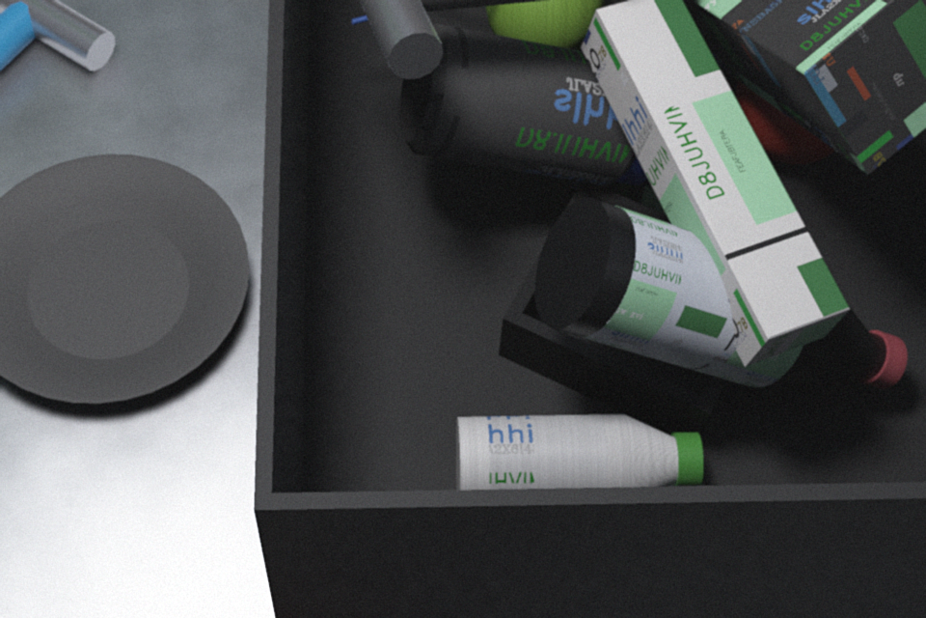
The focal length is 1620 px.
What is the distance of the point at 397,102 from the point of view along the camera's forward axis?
3.316 ft

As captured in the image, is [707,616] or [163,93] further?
[163,93]

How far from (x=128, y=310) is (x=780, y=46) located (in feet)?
1.295

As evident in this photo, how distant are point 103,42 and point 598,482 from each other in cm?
42.1

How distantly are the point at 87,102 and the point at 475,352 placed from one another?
0.967 ft

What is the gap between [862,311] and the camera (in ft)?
3.115

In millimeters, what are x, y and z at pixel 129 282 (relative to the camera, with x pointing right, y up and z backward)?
(-193, 15, -939)

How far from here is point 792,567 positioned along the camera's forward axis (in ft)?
2.364

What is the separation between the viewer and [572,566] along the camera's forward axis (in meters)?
0.710

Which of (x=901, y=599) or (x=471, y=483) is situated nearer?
(x=901, y=599)

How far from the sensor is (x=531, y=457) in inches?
33.13

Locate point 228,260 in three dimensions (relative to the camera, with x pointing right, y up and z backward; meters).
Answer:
(-0.135, 0.028, -0.935)

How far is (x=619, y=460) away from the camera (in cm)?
84.3

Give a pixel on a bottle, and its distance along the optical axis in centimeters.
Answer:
(572, 453), 84.3 centimeters

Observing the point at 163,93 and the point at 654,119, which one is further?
the point at 163,93

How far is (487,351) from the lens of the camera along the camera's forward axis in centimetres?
92.7

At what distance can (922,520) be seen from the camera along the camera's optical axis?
2.222 ft

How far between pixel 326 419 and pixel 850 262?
0.325 m
